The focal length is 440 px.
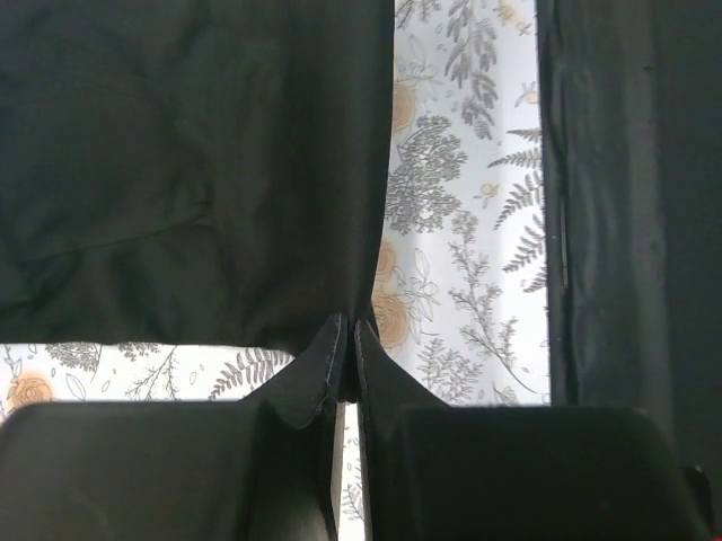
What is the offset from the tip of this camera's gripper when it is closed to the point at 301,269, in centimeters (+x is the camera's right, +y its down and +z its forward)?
(-2.9, -2.1, 11.8)

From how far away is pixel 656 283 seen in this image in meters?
0.296

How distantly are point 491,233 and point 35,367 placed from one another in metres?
0.321

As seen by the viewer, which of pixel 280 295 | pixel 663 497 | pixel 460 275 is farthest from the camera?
pixel 460 275

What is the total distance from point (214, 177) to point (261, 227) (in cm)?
4.6

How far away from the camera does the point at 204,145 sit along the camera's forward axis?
0.287m

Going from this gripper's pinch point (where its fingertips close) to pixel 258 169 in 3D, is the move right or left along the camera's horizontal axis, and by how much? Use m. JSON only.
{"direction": "left", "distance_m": 0.058}

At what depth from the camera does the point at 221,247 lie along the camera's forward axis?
11.01 inches

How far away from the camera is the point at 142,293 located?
0.931 feet

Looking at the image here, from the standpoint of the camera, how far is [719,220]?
0.299 meters

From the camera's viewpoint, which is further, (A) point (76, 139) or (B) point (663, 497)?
(A) point (76, 139)

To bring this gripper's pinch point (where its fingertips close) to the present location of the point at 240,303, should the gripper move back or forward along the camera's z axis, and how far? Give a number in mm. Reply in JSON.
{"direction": "forward", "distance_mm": 125}

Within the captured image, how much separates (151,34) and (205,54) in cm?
3.8

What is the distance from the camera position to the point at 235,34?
0.293m

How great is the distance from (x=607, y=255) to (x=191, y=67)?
30.7 centimetres

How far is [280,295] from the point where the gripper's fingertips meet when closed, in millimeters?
127

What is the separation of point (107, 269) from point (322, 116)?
169 millimetres

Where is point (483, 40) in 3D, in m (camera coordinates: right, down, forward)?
(0.092, -0.165, 0.308)

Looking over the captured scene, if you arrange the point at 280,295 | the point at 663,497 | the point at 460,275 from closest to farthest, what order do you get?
the point at 663,497
the point at 280,295
the point at 460,275

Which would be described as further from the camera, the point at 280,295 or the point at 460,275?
the point at 460,275

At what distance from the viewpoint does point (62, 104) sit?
0.289 metres

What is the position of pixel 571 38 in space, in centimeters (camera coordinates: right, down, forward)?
(15.4, -16.6, 30.8)

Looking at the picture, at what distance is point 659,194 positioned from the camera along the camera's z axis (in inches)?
11.82

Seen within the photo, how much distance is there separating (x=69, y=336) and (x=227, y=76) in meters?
0.202

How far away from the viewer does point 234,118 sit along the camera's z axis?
28.7cm

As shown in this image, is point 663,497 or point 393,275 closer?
point 663,497

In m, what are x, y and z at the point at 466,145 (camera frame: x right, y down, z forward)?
(0.079, -0.088, 0.303)
